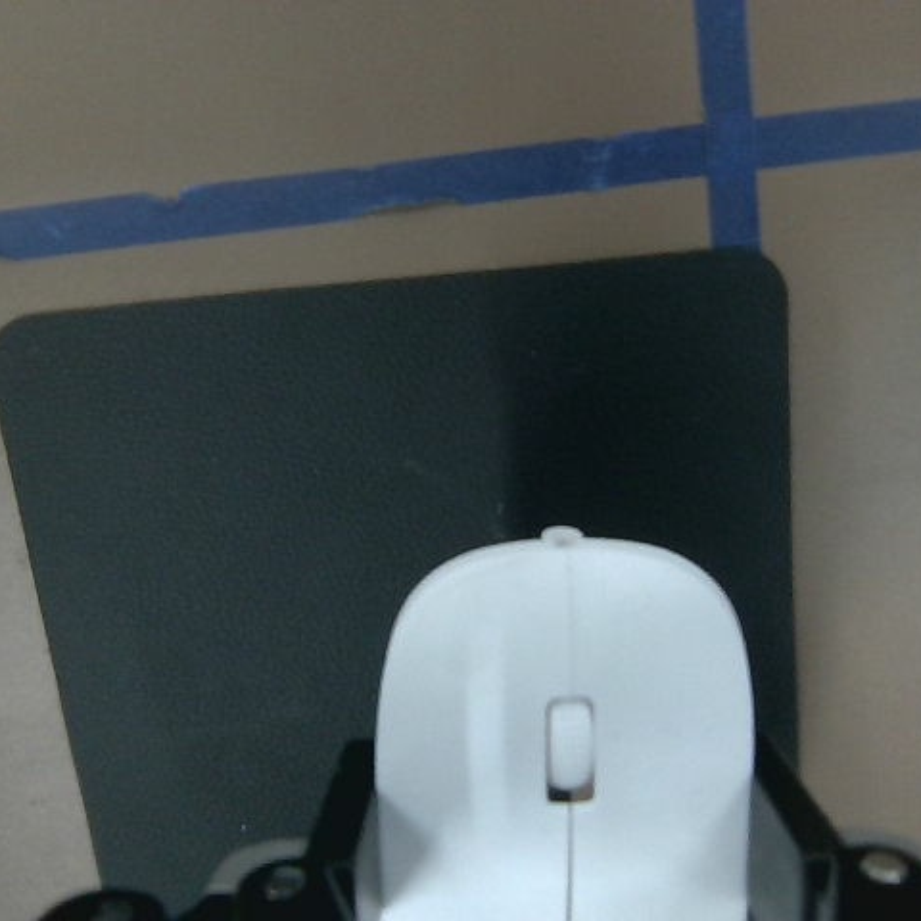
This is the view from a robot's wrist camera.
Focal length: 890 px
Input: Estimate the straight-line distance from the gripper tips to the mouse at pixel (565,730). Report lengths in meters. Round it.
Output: 0.03
